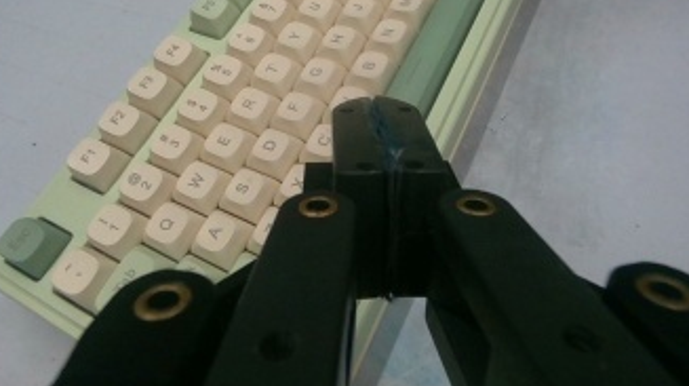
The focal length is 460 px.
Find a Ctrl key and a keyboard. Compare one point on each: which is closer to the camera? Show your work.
Ctrl key: pixel (32, 243), depth ≈ 16.4 cm
Keyboard: pixel (359, 5), depth ≈ 20.1 cm
Depths: 16.4 < 20.1
Closer: Ctrl key
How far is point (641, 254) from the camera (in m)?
0.156
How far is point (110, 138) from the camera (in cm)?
18.3
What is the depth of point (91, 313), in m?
0.159
